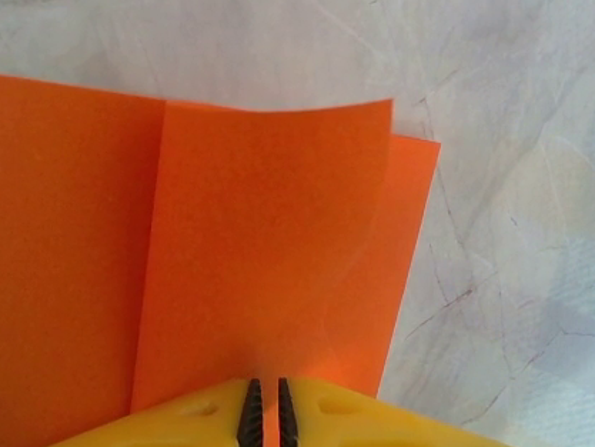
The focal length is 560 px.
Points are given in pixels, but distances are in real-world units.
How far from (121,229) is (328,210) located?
35 mm

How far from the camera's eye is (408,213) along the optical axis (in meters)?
0.108

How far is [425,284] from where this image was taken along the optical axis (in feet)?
0.414

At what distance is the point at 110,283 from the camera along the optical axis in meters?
0.068

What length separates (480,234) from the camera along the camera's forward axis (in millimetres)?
138

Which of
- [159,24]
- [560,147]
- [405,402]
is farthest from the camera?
[560,147]

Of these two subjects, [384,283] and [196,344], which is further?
[384,283]

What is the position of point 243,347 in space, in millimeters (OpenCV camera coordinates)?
(-8, 19, 87)

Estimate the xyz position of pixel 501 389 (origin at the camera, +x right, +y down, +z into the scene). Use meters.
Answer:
(0.063, 0.051, 0.180)

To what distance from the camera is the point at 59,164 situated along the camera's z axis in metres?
0.059

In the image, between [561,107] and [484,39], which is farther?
[561,107]

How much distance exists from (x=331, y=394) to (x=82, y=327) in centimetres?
3.7

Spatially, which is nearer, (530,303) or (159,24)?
(159,24)

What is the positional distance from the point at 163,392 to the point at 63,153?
0.038 metres

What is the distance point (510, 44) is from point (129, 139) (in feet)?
0.304

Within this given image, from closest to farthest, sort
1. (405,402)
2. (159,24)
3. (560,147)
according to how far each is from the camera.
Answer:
(159,24) < (405,402) < (560,147)

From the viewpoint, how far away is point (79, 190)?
6.1 cm

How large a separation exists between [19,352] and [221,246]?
0.029 metres

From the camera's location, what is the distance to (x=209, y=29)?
0.223ft

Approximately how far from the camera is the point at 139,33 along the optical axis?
2.43 inches

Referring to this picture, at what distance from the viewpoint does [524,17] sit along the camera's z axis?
0.123 meters

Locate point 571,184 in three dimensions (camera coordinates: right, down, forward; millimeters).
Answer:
(82, -12, 173)
